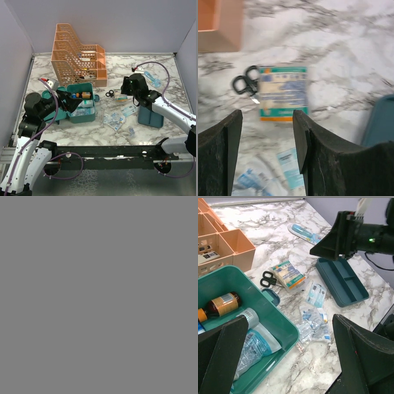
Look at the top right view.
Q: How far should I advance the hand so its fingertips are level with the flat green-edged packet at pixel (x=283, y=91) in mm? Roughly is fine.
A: ~94 millimeters
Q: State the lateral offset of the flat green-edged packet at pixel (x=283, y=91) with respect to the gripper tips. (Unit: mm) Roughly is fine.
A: Right 21 millimeters
